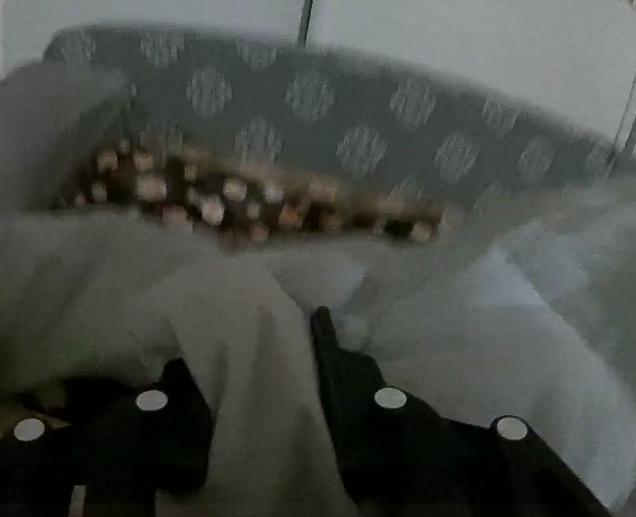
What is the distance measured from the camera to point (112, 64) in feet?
1.831

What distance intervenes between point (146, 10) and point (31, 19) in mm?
347

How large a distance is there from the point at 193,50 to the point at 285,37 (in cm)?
33.8

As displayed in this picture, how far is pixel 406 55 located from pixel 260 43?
1.346 feet

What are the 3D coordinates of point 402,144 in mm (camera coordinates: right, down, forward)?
(145, -187, 654)

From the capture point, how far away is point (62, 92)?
0.480 metres

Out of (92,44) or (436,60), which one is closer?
(92,44)

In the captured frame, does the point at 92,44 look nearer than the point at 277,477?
No

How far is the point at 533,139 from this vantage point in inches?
25.42

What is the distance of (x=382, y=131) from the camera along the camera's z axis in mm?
642

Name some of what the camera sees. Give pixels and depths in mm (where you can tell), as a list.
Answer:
- large pale grey-white garment (111, 278)
- brown patterned cloth (241, 198): 601 mm

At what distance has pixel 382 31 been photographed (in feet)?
2.656

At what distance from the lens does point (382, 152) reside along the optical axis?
663 millimetres

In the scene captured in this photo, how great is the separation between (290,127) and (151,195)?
0.251 metres

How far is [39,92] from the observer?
0.460 metres

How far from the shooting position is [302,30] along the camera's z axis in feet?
2.681

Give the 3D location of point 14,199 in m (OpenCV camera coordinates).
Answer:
(-0.361, -0.066, 0.385)
